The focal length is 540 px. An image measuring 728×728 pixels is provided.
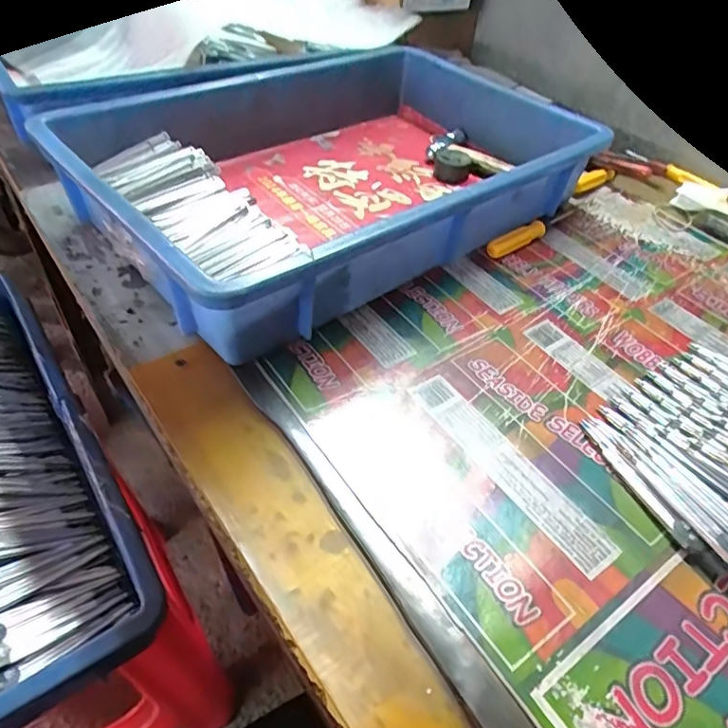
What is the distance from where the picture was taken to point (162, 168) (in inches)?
18.12

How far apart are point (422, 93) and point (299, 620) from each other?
0.568m

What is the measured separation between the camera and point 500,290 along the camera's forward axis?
0.445 meters

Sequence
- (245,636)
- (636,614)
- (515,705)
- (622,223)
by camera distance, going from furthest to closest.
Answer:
(245,636) > (622,223) > (636,614) > (515,705)

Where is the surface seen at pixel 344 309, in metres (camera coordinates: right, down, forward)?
(-0.014, -0.040, 0.394)

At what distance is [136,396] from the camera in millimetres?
342

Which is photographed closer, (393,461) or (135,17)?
(393,461)

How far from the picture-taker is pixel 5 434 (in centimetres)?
45.3

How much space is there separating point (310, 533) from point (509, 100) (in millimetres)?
467

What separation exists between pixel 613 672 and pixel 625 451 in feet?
0.432

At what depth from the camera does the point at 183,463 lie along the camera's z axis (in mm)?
315

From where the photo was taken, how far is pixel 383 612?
0.853ft

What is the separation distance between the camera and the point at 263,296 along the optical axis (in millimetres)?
313

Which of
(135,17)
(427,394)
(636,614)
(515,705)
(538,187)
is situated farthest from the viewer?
(135,17)

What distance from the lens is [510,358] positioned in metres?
0.394

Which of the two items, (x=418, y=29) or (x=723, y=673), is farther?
(x=418, y=29)

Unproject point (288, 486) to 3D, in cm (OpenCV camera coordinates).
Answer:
(-4.3, 7.0, 30.9)

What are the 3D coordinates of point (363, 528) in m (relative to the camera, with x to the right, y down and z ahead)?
(0.000, 0.088, 0.289)

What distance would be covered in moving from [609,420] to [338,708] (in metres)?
0.240

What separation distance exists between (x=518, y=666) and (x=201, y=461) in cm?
19.5

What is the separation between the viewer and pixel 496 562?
282mm

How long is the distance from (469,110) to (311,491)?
1.513ft

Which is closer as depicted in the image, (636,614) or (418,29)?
(636,614)
